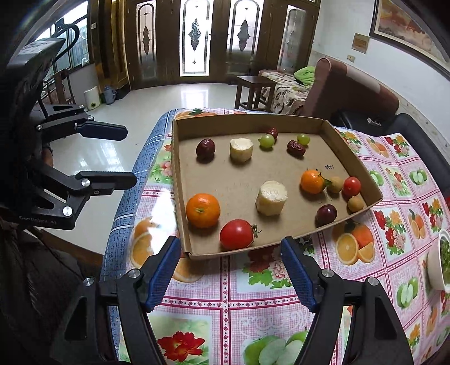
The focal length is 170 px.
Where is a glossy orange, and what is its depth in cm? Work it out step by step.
Location: (202, 207)
Edge pixels: (185, 210), (220, 210)
Apparent size = 220 - 185 = 35 px
True size ≈ 3.5 cm
Depth = focal length × true size / apparent size = 170 × 3.5 / 35 = 17.0 cm
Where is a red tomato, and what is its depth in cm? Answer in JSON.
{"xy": [352, 185], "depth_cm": 21.6}
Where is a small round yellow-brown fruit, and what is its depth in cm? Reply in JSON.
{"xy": [355, 203], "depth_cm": 20.7}
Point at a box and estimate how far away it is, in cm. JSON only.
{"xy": [235, 185], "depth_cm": 22.2}
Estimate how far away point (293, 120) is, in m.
0.295
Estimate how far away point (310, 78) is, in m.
1.788
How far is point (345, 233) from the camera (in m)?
0.199
